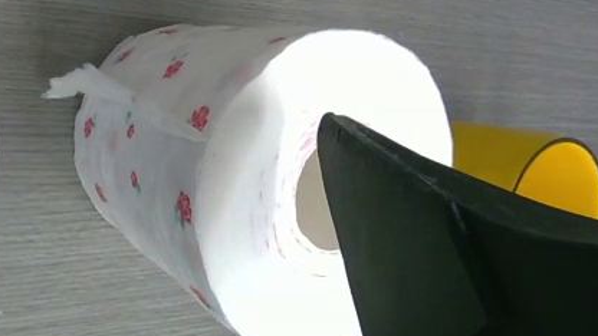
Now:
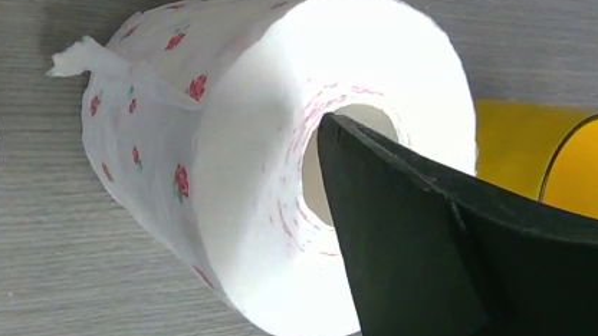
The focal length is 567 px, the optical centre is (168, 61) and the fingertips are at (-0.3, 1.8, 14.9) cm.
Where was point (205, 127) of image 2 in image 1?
[209, 157]
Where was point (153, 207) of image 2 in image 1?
[151, 230]
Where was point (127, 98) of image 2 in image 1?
[124, 123]
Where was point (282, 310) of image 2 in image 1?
[275, 326]
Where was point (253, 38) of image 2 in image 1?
[254, 72]
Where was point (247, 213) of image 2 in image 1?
[246, 238]
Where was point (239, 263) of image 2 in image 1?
[237, 285]
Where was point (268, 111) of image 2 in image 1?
[266, 141]
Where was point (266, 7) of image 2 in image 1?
[264, 41]
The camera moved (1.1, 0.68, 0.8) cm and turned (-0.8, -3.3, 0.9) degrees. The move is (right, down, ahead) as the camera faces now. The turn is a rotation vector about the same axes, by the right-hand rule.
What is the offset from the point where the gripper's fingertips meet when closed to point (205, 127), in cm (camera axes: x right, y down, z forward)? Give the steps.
In image 1: (209, 157)
Lens distortion: small
With the camera's turn undone = (209, 157) rotated by (0.8, 3.3, -0.9) degrees = (243, 149)
Shift in x = 243 − 205 = 38 px
Pixels from centre = 243 − 168 = 75 px
Depth = (focal length × move right − pixels from centre × move ahead) ÷ shift = (567 × 1.1 − 75 × 0.8) ÷ 38 = (623.7 − 60) ÷ 38 = 563.7 ÷ 38 = 14.8 cm
Right of the camera = (x − centre x) × depth ÷ focal length = (205 − 168) × 14.8 ÷ 567 = 1.0 cm
Down from the camera = (y − centre y) × depth ÷ focal length = (127 − 61) × 14.8 ÷ 567 = 1.7 cm
Offset = (right, down, depth) − fingertips = (1.0, 1.7, 14.8) − (-0.3, 1.8, 14.9) = (1.3, -0.1, -0.1) cm
Between the fingers? yes
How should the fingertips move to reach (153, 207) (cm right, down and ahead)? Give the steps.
In image 1: (151, 230)
Lens distortion: small
With the camera's turn undone = (151, 230) rotated by (0.8, 3.3, -0.9) degrees = (186, 221)
Shift in x = 186 − 153 = 33 px
Pixels from centre = 186 − 168 = 18 px
Depth = (focal length × move right − pixels from centre × move ahead) ÷ shift = (567 × 1.1 − 18 × 0.8) ÷ 33 = (623.7 − 14.4) ÷ 33 = 609.3 ÷ 33 = 18.5 cm
Right of the camera = (x − centre x) × depth ÷ focal length = (153 − 168) × 18.5 ÷ 567 = -0.5 cm
Down from the camera = (y − centre y) × depth ÷ focal length = (207 − 61) × 18.5 ÷ 567 = 4.8 cm
Offset = (right, down, depth) − fingertips = (-0.5, 4.8, 18.5) − (-0.3, 1.8, 14.9) = (-0.2, 3.0, 3.6) cm
Between the fingers? no
